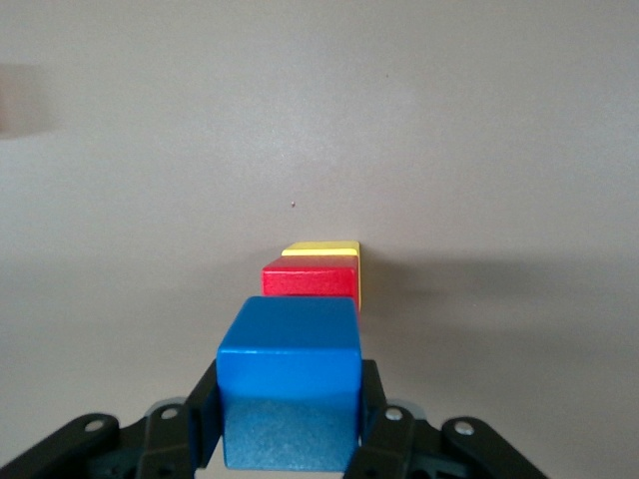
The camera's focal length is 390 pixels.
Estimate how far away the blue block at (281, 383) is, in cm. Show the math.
Actual size ~ 4.8 cm
Endpoints: (217, 383), (359, 385)
Apparent size = sqrt((359 - 217)**2 + (385 - 383)**2) = 142 px
Distance from the camera = focal length * actual size / apparent size = 390 * 4.8 / 142 = 13.2 cm
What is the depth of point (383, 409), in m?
0.12
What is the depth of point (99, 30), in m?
0.29
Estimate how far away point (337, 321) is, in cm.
15.2
